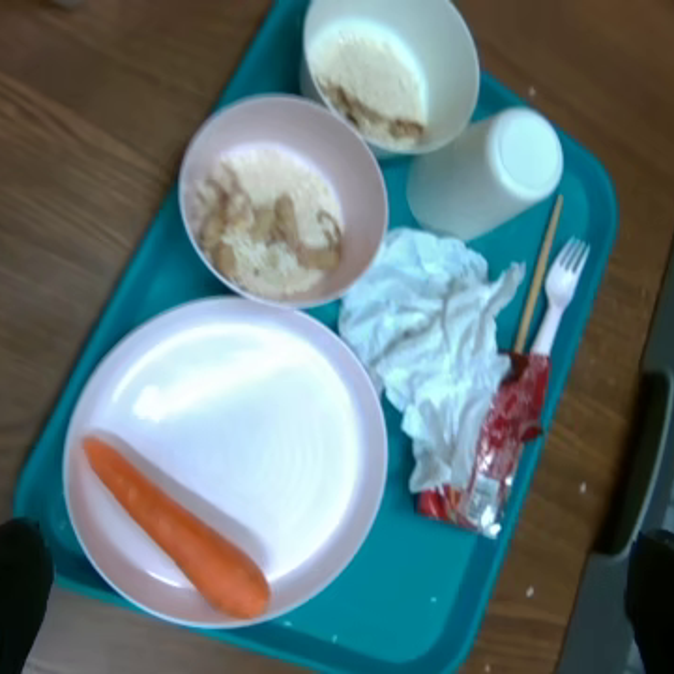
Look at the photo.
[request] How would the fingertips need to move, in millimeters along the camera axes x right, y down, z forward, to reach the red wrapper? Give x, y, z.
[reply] (83, 73, 292)
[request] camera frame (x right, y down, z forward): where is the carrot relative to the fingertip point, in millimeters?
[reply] (-64, 91, 232)
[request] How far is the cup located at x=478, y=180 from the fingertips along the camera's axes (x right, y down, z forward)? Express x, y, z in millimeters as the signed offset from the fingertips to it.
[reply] (82, -127, 263)
